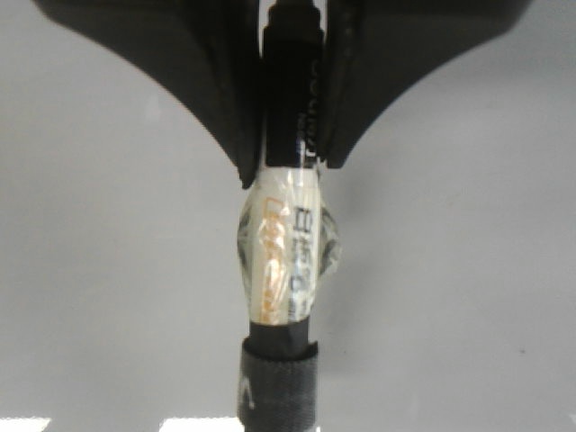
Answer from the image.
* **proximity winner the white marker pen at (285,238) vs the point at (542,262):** the white marker pen at (285,238)
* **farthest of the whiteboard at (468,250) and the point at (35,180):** the point at (35,180)
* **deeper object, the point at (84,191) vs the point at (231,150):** the point at (84,191)
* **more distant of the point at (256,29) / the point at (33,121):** the point at (33,121)
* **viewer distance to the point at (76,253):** 0.188 m
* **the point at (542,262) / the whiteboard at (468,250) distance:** 0.026 m
